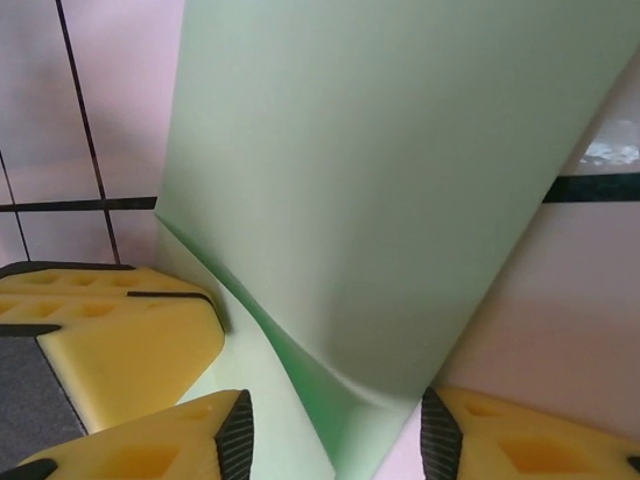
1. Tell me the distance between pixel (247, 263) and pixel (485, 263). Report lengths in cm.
6.3 cm
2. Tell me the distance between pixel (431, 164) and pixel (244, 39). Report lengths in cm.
5.2 cm
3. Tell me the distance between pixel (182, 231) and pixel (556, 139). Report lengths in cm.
10.3 cm
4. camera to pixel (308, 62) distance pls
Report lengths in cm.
9.2 cm
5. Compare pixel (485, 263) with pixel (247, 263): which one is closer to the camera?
Pixel (485, 263)
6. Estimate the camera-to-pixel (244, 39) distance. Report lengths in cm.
10.2 cm
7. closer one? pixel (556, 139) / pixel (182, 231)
Pixel (556, 139)
